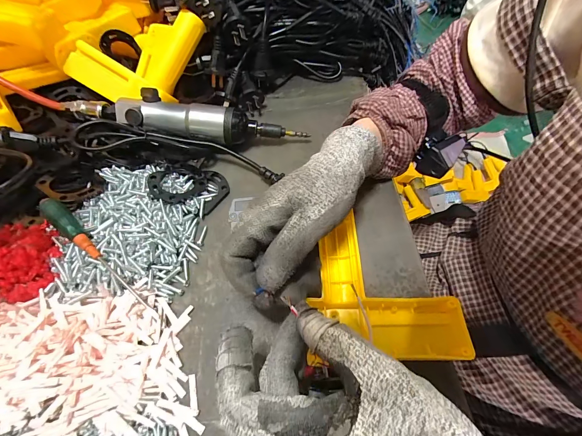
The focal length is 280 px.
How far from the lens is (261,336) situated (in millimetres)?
235

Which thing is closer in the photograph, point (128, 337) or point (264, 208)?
point (264, 208)

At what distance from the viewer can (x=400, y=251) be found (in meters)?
0.265

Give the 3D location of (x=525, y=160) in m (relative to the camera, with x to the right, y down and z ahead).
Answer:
(0.190, -0.047, 0.228)

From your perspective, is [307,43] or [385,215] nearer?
[385,215]

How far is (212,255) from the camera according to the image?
0.899ft

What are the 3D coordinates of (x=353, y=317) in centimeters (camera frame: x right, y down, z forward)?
(5.3, 8.4, 23.6)

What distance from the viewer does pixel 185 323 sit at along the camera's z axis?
0.241 meters

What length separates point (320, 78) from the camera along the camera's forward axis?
41.4 cm

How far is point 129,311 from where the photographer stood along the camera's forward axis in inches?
9.29

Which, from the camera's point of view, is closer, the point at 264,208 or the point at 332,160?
the point at 264,208

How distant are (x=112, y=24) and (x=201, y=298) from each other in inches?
14.02

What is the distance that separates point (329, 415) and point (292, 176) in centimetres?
14.5

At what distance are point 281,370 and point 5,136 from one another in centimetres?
34.0

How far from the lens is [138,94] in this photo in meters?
0.332

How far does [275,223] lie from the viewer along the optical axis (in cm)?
19.4

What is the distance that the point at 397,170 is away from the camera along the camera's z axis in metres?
0.296

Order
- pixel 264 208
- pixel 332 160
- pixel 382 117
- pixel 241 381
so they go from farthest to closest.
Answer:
pixel 382 117 → pixel 332 160 → pixel 264 208 → pixel 241 381

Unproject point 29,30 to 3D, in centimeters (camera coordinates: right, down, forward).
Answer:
(-27.9, -20.1, 30.0)

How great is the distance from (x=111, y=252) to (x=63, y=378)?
0.098 meters

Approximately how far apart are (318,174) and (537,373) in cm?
31.5

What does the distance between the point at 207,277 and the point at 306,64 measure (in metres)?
0.326

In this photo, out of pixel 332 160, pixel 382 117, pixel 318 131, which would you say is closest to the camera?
pixel 332 160
